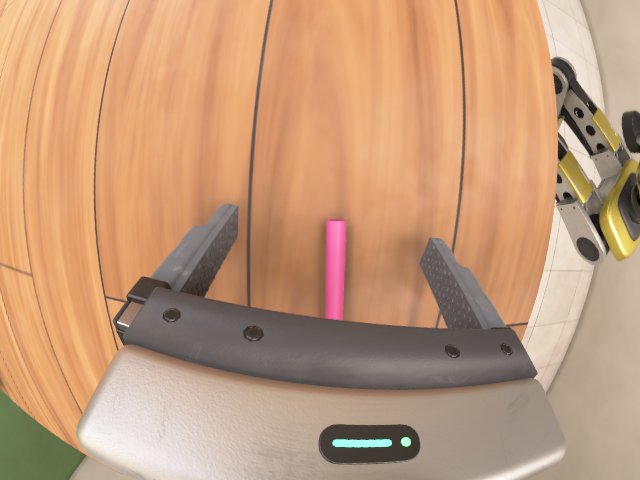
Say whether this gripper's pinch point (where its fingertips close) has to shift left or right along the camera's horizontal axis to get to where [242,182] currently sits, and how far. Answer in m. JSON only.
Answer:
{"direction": "left", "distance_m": 0.058}

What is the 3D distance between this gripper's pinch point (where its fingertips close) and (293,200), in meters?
0.037

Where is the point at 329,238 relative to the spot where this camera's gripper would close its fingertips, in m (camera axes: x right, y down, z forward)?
(-0.003, 0.001, 0.009)

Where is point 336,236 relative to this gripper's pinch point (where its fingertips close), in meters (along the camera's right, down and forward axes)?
(0.001, 0.000, 0.007)

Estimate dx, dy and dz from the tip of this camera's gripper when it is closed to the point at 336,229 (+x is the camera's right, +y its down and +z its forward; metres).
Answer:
(0.001, -0.004, 0.006)

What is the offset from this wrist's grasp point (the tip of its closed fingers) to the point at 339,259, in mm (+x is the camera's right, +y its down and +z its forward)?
(3, 14, 11)

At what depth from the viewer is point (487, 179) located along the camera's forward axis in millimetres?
164

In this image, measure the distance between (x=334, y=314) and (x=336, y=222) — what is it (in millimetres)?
60

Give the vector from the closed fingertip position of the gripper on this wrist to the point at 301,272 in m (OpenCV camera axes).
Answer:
(-0.021, 0.024, 0.024)

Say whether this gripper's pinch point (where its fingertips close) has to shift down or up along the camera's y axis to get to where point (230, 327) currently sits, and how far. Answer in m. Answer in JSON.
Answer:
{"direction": "down", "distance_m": 0.022}

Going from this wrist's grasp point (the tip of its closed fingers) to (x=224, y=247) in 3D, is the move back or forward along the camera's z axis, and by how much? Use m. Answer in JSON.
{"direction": "back", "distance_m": 0.025}

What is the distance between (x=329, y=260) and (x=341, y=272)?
11 mm

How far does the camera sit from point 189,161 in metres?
0.162

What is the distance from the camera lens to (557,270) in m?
0.958

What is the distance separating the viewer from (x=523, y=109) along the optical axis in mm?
152

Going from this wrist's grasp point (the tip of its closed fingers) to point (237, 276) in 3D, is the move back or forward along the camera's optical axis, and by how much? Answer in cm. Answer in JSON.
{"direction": "forward", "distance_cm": 2.5}

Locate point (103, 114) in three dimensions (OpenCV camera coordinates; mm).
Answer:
(-175, -101, 152)

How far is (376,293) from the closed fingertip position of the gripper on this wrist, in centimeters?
5.6

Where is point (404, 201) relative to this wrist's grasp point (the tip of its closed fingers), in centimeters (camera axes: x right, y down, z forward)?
(4.6, -2.3, 1.5)
